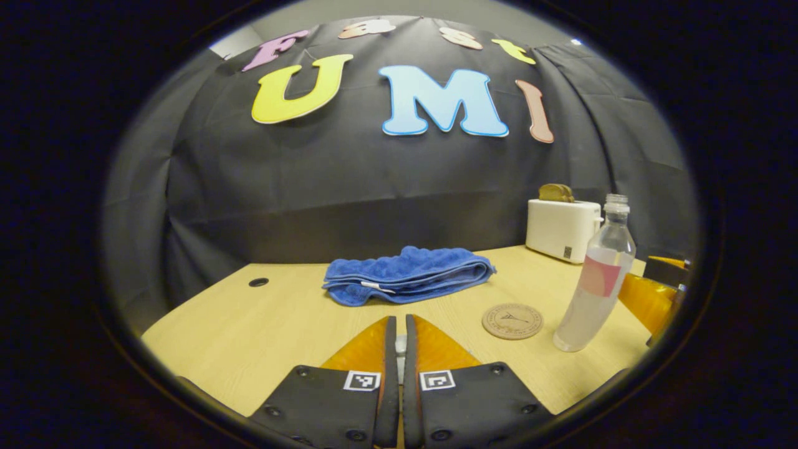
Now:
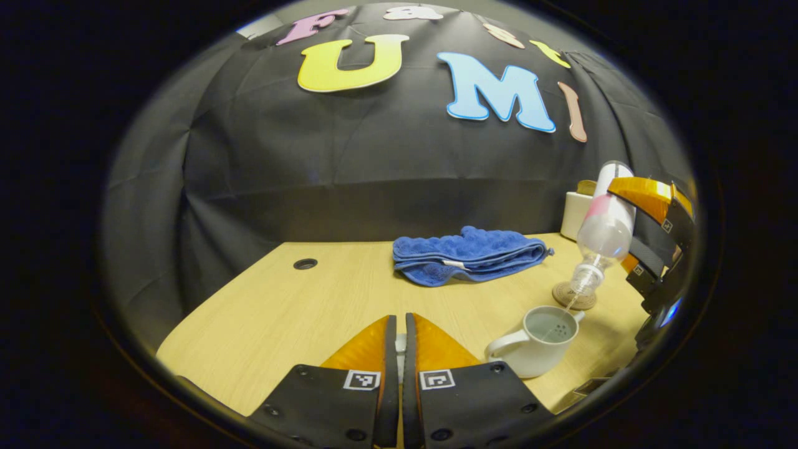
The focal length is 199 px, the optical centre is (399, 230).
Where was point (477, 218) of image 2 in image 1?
[422, 237]
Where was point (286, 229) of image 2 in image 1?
[249, 252]
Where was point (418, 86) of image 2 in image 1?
[358, 106]
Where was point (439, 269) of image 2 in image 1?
[358, 290]
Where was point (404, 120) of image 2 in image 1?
[341, 144]
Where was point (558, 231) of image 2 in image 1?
[524, 243]
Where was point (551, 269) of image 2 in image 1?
[496, 288]
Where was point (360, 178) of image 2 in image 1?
[303, 203]
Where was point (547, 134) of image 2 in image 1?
[498, 139]
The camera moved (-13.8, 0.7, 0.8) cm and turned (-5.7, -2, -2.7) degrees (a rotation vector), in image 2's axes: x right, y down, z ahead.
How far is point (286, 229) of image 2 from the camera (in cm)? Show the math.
Same point in image 1: (249, 252)
Lens distortion: too large to triangulate
Depth by eye ≈ 52.6 cm
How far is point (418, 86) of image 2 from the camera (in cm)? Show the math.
Same point in image 1: (358, 106)
Lens distortion: too large to triangulate
Depth by eye ≈ 40.3 cm
